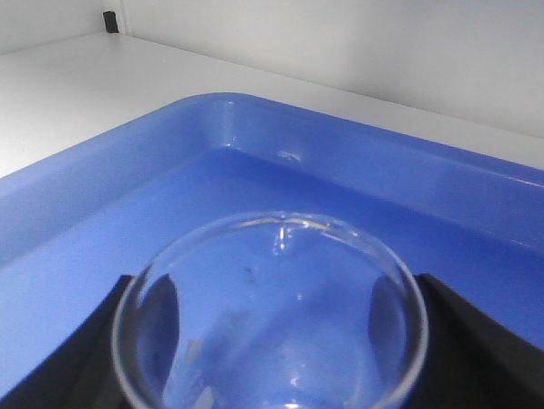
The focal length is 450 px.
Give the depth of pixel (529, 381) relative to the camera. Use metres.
0.064m

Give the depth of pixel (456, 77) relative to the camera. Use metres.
0.349m

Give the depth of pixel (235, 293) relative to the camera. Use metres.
0.120m

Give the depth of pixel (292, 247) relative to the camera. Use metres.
0.121m

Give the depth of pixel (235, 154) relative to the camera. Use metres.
0.292m

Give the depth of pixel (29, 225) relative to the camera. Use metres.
0.206m

